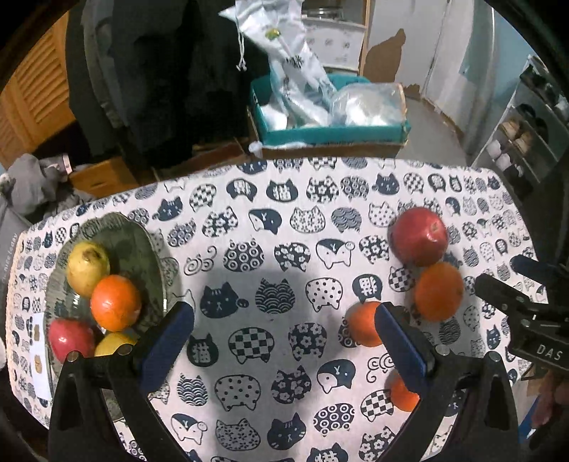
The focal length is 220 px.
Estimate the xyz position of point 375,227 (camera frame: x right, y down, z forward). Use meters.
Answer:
(0.116, -0.015, 0.258)

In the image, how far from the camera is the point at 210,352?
173 millimetres

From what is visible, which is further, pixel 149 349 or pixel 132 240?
pixel 132 240

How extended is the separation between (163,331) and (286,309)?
13.7cm

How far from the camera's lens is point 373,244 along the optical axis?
9.77 inches

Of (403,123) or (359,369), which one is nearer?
(359,369)

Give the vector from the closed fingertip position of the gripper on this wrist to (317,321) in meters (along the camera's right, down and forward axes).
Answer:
(0.033, 0.045, 0.070)

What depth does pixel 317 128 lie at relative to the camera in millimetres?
368

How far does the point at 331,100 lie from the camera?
398 millimetres

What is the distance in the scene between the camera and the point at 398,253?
24.4 cm

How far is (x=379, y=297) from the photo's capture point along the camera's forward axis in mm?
219

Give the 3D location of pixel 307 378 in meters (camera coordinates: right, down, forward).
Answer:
(0.022, 0.128, 0.172)

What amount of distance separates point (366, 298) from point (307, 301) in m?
0.066

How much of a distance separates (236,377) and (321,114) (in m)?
0.483

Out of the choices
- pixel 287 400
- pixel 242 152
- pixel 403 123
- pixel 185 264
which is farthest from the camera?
pixel 242 152

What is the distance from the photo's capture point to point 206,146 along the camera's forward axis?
0.688 m

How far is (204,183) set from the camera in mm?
258

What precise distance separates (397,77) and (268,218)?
5.660 ft

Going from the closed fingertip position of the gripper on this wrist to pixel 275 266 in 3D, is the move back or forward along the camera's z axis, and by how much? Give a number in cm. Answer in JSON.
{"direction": "forward", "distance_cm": 8.5}

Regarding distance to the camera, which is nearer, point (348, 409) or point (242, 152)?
point (348, 409)

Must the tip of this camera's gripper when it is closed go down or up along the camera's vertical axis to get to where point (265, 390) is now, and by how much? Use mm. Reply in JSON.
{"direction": "down", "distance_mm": 96}

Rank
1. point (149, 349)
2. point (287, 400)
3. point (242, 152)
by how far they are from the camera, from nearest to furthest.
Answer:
point (149, 349) → point (287, 400) → point (242, 152)

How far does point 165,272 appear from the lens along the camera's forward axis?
22.3 centimetres

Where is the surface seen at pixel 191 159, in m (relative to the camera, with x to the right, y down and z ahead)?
(-0.295, -0.257, 0.625)

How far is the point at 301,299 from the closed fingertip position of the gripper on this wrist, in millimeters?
85

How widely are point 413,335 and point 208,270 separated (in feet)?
0.617

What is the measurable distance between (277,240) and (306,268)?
0.043 m
